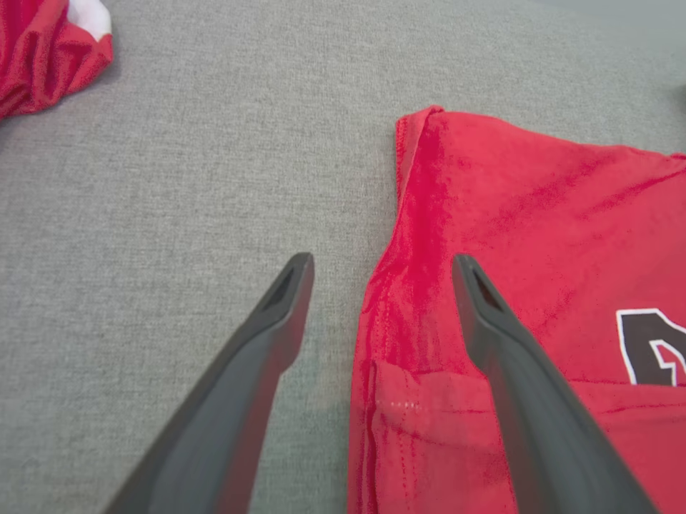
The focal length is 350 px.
Q: Which is farther out, the point at [215, 279] or the point at [338, 87]?
A: The point at [338, 87] is deeper.
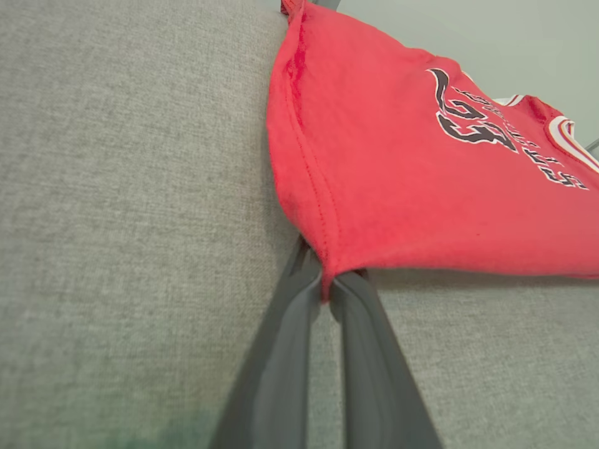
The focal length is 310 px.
Q: Which is farther out, the point at [371, 336] or the garment at [416, 200]?
A: The garment at [416, 200] is deeper.
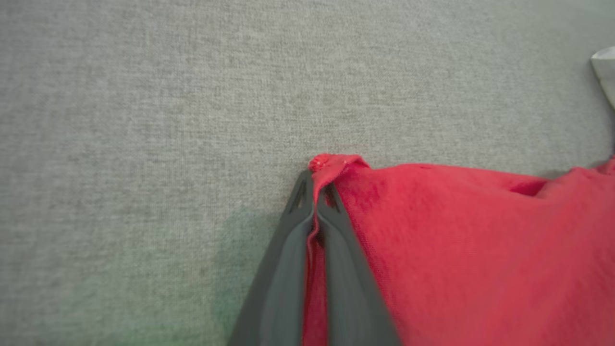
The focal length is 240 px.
Q: Which is farther out, the point at [108, 64] or the point at [418, 104]?
A: The point at [418, 104] is deeper.
